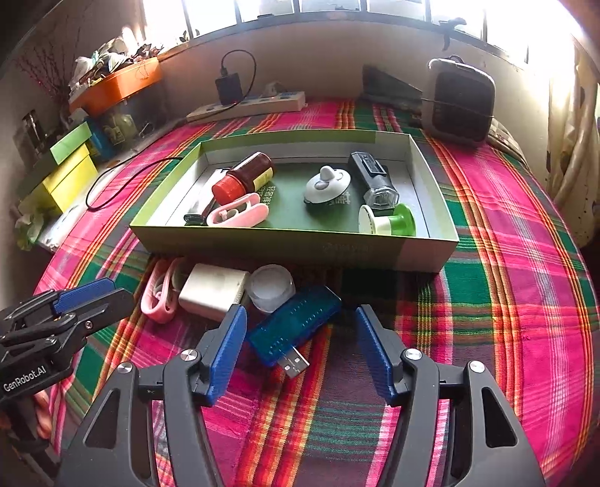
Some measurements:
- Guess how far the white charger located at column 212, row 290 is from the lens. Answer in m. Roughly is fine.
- 0.13 meters
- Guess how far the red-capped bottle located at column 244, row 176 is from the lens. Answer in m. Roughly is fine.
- 0.18 meters
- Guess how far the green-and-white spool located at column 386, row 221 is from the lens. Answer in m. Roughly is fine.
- 0.14 meters
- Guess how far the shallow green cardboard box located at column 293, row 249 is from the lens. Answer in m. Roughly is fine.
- 0.14 meters
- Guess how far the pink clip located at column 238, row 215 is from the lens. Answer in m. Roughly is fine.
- 0.17 meters
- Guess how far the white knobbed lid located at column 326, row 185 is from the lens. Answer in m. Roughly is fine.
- 0.18 meters
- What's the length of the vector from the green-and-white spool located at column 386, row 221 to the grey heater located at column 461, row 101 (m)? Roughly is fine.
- 0.27 meters
